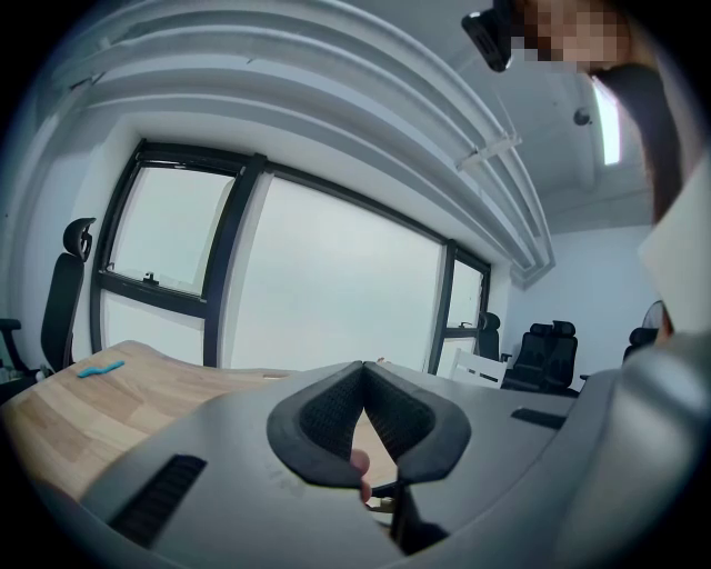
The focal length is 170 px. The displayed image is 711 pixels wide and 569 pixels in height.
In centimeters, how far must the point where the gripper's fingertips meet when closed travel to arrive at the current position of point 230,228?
93.9

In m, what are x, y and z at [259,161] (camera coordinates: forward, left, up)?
(0.749, 0.556, 0.687)

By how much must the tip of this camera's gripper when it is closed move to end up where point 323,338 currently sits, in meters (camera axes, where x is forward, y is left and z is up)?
(0.915, 0.222, -0.303)

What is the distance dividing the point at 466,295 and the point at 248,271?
1.96 metres

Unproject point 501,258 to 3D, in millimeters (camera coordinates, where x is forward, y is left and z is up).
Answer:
(1495, -1579, 265)

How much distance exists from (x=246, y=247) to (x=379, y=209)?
892 mm

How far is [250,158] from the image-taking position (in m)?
0.74

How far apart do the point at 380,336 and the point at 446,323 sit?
654mm

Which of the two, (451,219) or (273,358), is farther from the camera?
(451,219)

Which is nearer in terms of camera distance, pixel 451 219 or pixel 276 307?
pixel 276 307

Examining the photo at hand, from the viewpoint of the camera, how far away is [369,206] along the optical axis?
109.5 centimetres

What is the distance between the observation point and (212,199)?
2.271ft

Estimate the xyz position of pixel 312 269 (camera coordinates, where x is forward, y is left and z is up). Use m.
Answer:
(0.994, 0.271, 0.079)

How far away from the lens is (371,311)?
3.827 ft

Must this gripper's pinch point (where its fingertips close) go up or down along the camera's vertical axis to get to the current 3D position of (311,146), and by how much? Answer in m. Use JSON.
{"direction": "up", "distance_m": 0.724}

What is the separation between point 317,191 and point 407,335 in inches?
49.71

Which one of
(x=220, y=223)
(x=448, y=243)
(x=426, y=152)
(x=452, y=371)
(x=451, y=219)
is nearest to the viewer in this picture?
(x=220, y=223)

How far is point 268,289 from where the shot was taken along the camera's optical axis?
89.0 centimetres

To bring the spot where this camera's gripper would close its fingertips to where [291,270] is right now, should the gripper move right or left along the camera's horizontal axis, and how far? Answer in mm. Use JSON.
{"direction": "left", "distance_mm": 394}

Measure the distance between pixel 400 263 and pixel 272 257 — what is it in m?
0.90

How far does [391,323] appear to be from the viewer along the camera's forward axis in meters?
1.24

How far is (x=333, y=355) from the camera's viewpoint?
41.48 inches

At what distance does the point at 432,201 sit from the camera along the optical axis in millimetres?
964

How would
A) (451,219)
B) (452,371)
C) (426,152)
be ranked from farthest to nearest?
(451,219)
(452,371)
(426,152)

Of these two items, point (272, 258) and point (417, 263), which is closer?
point (272, 258)

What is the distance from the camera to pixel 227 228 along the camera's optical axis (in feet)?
2.29

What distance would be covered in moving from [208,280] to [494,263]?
265.2 centimetres
